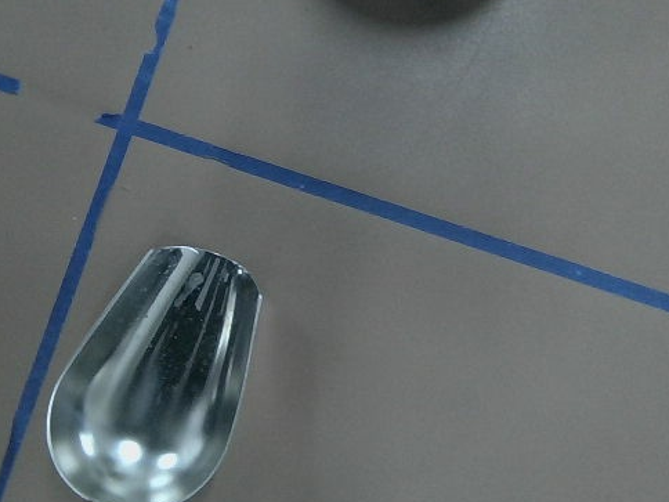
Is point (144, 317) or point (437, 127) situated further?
point (437, 127)

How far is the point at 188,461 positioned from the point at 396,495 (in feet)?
0.400

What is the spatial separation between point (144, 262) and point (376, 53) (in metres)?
0.187

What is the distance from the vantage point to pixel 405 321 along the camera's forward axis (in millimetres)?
380

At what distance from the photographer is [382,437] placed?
37.4 centimetres

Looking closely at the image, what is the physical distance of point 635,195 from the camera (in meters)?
0.388

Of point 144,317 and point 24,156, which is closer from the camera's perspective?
point 144,317

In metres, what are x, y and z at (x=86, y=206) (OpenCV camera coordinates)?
(-0.151, -0.027, 0.384)

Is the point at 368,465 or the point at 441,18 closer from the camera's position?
the point at 368,465

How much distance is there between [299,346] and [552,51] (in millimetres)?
233

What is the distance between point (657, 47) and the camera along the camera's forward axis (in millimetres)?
396

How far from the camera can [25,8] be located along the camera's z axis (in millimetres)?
394

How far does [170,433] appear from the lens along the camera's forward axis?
352 millimetres

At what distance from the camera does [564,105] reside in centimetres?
39.2

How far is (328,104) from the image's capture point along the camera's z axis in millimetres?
391

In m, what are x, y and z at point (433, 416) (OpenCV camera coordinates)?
(0.058, 0.097, 0.375)

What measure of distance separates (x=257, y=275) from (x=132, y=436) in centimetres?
11.6

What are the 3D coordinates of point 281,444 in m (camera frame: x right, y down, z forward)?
(-0.031, 0.115, 0.373)

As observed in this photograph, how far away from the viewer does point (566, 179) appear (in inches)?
15.28

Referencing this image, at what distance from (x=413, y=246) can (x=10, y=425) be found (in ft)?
0.870

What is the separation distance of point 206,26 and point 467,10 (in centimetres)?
15.9
